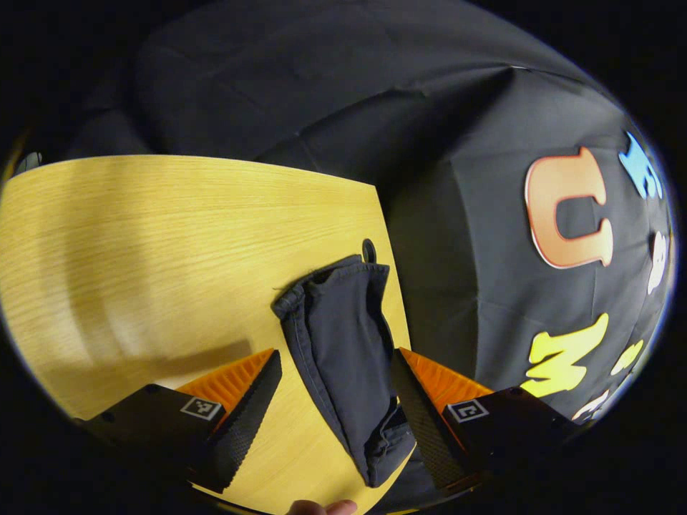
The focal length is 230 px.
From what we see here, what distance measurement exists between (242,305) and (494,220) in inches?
17.89

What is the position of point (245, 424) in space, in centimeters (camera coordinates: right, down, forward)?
(-4.3, 8.2, 6.7)

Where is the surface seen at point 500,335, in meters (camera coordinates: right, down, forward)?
(0.364, 0.203, 0.410)

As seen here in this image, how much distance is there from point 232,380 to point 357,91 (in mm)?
556

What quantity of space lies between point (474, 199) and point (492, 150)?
13.3cm

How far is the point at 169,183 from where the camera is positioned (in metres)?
0.12

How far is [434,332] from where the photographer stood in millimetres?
492

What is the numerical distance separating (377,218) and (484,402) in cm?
43.6

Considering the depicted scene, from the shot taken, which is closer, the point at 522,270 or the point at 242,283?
the point at 242,283

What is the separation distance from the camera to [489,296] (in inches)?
16.10

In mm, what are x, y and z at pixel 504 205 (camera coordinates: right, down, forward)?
(321, -120, 364)

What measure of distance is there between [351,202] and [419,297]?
28.8cm

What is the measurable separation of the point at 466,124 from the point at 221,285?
0.52 m

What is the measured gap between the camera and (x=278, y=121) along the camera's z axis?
426mm

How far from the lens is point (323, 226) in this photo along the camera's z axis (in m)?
0.29

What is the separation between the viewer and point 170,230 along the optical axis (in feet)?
0.39

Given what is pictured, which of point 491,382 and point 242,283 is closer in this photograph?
point 242,283

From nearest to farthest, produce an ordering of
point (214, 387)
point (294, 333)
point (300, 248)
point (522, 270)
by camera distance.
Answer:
point (214, 387)
point (294, 333)
point (300, 248)
point (522, 270)

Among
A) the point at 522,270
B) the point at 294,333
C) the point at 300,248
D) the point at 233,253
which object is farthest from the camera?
the point at 522,270

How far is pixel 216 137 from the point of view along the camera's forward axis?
43.0cm

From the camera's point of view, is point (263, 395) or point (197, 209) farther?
point (197, 209)

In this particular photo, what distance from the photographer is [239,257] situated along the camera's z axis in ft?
0.55

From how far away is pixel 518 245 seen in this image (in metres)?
0.37
